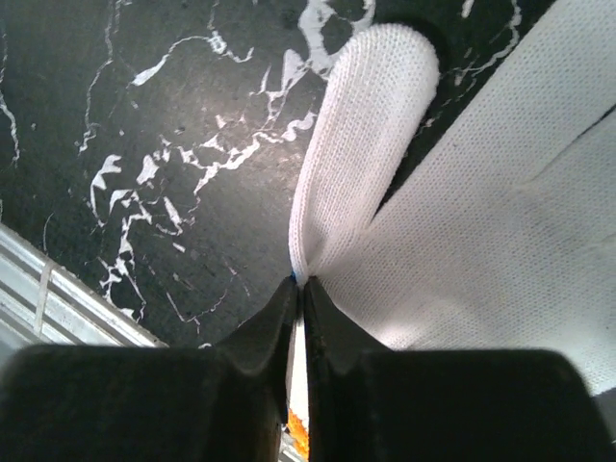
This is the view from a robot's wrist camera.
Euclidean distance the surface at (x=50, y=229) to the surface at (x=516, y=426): 22.0 cm
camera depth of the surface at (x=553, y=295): 12.3 cm
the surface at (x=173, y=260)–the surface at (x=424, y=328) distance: 11.3 cm
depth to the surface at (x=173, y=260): 17.3 cm
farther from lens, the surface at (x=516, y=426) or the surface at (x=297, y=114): the surface at (x=297, y=114)
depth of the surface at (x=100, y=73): 14.3 cm
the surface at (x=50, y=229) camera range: 19.1 cm
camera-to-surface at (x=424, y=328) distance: 14.3 cm
